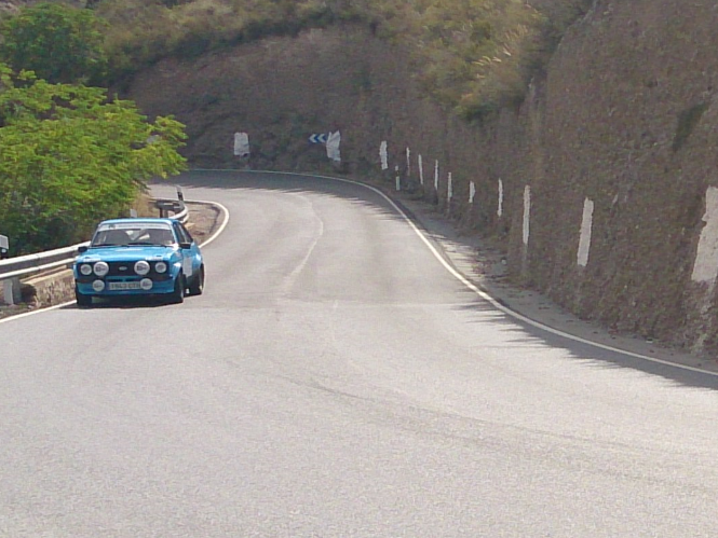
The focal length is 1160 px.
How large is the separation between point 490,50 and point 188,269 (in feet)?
96.2

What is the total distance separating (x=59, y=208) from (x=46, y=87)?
1018 centimetres

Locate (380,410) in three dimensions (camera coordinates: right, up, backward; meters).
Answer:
(0.19, -1.22, -10.09)

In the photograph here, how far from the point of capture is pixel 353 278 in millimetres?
28379

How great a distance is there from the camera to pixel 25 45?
75.3 meters

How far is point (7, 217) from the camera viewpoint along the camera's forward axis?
1188 inches

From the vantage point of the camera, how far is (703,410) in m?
10.6

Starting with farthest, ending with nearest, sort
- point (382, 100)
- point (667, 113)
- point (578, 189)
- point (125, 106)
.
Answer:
point (382, 100) > point (125, 106) > point (578, 189) > point (667, 113)

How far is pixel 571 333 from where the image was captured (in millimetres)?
18565

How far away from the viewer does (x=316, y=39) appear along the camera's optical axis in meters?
76.3

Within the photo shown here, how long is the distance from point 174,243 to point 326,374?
10572 millimetres

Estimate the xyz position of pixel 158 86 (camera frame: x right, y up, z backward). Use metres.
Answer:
(-13.78, 12.53, -79.43)

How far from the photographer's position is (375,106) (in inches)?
2738

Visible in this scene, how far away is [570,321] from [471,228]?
22.9 m

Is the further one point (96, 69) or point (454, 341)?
point (96, 69)

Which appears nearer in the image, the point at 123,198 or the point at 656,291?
the point at 656,291

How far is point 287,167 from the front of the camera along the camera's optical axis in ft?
238

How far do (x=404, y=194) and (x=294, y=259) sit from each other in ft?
82.8

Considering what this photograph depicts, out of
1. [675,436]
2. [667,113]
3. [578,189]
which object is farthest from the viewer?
[578,189]

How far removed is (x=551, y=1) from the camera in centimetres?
3052

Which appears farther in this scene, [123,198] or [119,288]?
[123,198]

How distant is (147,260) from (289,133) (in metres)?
54.1

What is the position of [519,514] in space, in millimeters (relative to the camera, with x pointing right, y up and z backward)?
(906, -1389, -6611)
